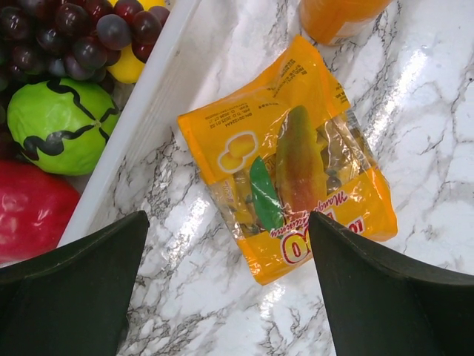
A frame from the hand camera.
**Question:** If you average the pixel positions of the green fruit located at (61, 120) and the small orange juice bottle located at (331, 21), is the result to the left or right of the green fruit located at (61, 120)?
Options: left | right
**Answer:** right

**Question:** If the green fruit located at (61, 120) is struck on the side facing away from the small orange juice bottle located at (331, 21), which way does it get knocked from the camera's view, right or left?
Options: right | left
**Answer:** right

